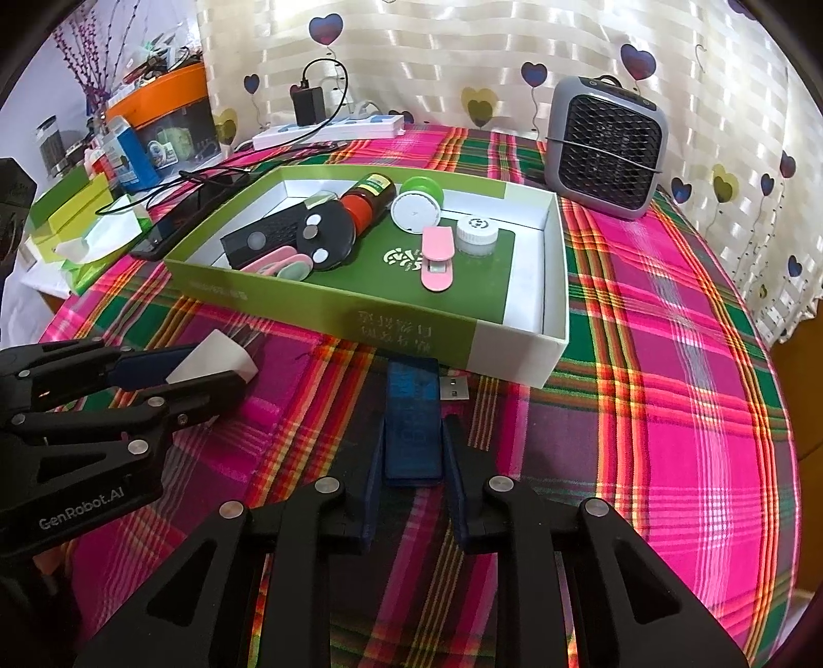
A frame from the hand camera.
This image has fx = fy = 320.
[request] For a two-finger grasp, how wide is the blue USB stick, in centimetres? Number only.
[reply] 2.1
